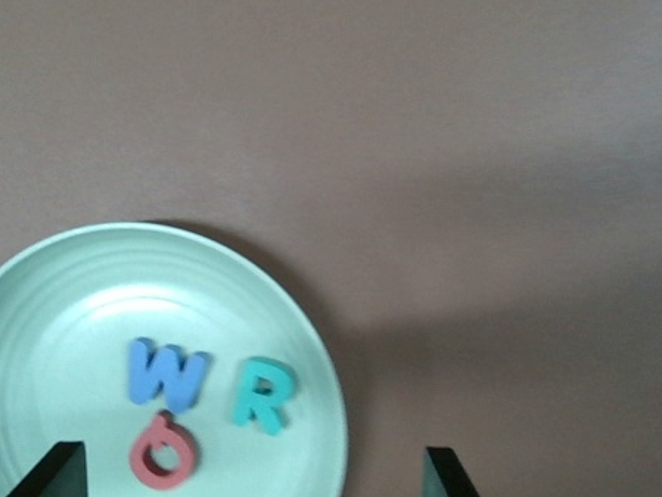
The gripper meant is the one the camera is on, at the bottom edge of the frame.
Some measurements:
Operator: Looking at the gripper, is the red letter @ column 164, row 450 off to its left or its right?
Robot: Should be left.
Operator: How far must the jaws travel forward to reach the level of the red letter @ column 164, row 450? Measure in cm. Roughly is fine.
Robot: 12 cm forward.
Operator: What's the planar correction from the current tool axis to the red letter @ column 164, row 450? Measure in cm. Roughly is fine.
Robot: Move 5 cm left and 5 cm down.
